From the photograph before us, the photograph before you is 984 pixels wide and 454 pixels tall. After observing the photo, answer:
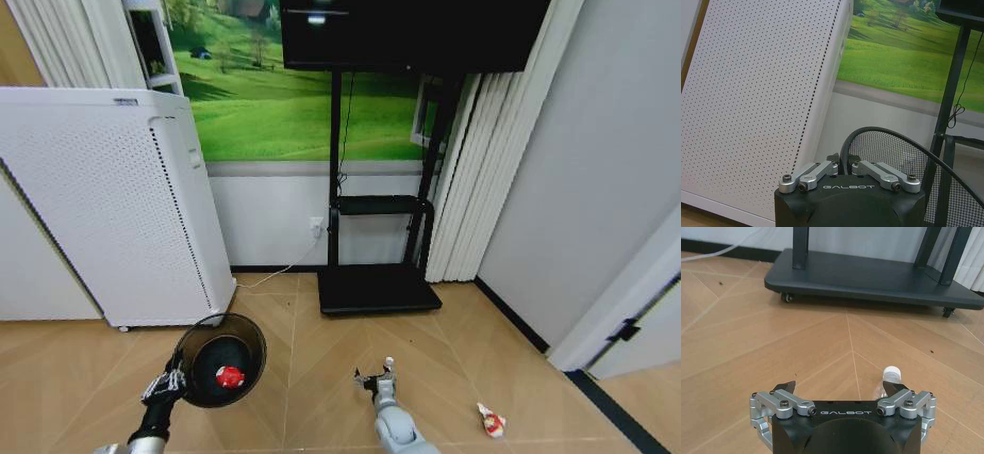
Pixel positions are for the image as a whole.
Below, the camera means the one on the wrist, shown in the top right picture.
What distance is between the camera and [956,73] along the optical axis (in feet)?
3.26

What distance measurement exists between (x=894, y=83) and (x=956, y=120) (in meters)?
0.43

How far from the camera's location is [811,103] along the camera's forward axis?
0.68 meters

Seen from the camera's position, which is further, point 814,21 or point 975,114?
point 975,114

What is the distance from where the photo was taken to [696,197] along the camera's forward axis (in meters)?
0.69

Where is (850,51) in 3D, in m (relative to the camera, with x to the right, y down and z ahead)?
(0.115, -0.418, 1.204)

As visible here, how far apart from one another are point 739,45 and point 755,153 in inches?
16.46

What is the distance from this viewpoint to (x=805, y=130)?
2.222ft

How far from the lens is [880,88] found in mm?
1168

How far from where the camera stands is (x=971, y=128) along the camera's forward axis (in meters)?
1.10

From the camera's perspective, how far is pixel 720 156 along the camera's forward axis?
69.6 centimetres

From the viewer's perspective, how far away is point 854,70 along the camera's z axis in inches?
46.98

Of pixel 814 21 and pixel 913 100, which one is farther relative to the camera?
pixel 913 100

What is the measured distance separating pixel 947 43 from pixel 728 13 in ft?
3.91

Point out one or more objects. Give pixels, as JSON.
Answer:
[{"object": "mesh wall", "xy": [889, 153]}]

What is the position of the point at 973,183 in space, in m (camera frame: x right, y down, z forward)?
(0.812, 0.396, 1.070)

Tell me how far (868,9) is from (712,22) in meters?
0.92

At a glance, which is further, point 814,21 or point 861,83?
point 861,83
